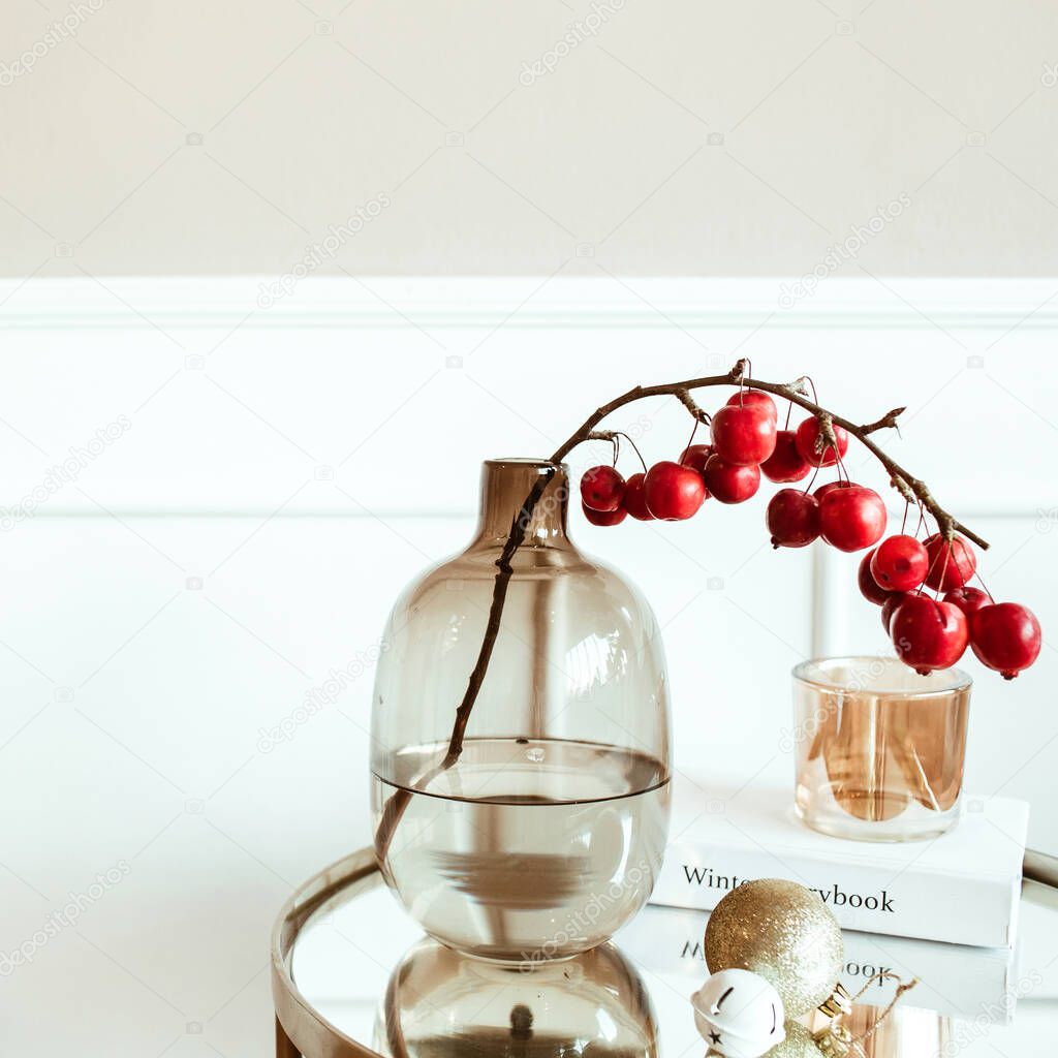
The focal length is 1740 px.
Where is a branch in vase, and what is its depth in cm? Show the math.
Position in the image: (586, 435)
Edge pixels: (375, 837), (904, 409)
Span in the image = sqrt((904 - 375)^2 + (837 - 409)^2) = 680 px
Real span: about 29.0 cm
Distance = focal length * real span / span in the image = 1740 * 29.0 / 680 = 74.2 cm
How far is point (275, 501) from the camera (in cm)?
106.4
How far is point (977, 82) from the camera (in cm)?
101.4
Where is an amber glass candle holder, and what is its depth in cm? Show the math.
Position in the image: (878, 748)
Edge pixels: (840, 659), (919, 839)
Span in the image = sqrt((919 - 840)^2 + (839 - 659)^2) = 197 px
Real span: about 9.5 cm
Distance = focal length * real span / span in the image = 1740 * 9.5 / 197 = 83.9 cm
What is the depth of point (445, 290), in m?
1.04
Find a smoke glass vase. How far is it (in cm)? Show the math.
Position in the image: (524, 739)
Edge pixels: (520, 959), (524, 459)
Span in the image = sqrt((524 - 520)^2 + (959 - 459)^2) = 500 px
Real span: about 21.5 cm
Distance = focal length * real span / span in the image = 1740 * 21.5 / 500 = 74.8 cm
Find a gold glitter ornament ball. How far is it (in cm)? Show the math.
Position in the image: (778, 940)
Edge pixels: (720, 901), (837, 979)
Span in the image = sqrt((837 - 720)^2 + (979 - 901)^2) = 141 px
Real span: about 5.9 cm
Distance = focal length * real span / span in the image = 1740 * 5.9 / 141 = 72.8 cm
